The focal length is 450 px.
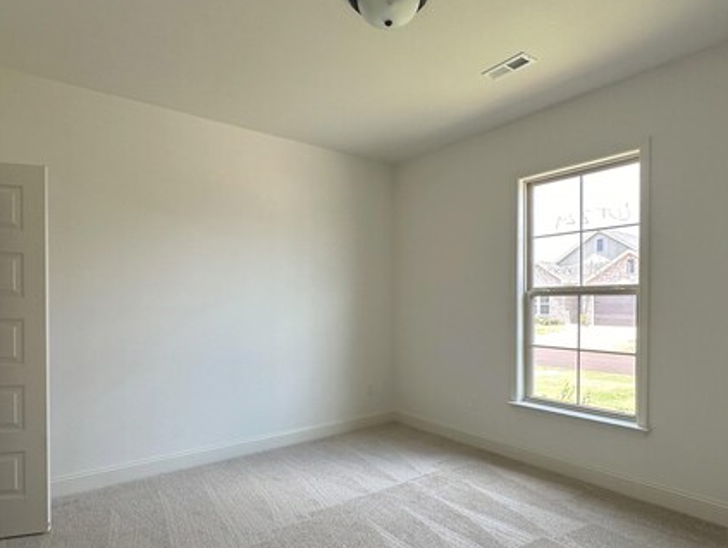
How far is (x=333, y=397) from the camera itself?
4.33m

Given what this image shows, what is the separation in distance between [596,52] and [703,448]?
95.4 inches

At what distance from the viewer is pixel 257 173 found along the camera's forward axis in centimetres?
399

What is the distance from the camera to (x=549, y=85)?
3163 mm

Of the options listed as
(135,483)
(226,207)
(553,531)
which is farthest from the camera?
(226,207)

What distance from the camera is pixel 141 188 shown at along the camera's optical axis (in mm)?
3398

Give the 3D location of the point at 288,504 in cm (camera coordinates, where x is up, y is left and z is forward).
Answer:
(-149, 49, 280)

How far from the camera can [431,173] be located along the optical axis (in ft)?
14.8

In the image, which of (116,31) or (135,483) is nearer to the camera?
(116,31)

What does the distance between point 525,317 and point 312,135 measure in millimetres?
2415

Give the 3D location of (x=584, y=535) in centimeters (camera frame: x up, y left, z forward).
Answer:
(-145, -122, 238)

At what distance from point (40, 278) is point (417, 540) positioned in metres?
2.54

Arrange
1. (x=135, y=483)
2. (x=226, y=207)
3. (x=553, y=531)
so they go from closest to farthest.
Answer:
1. (x=553, y=531)
2. (x=135, y=483)
3. (x=226, y=207)

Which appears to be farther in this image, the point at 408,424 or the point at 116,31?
the point at 408,424

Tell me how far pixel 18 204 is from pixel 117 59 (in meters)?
1.05

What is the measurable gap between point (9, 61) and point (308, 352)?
9.63 ft

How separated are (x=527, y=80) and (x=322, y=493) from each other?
3083 mm

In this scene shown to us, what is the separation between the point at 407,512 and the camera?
2665 mm

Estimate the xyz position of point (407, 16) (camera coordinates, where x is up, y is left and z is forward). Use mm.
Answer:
(1203, -205, 2240)

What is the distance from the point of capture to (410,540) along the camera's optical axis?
2351mm

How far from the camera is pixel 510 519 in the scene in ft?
8.40

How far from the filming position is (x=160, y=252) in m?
3.46

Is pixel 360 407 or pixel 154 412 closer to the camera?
pixel 154 412
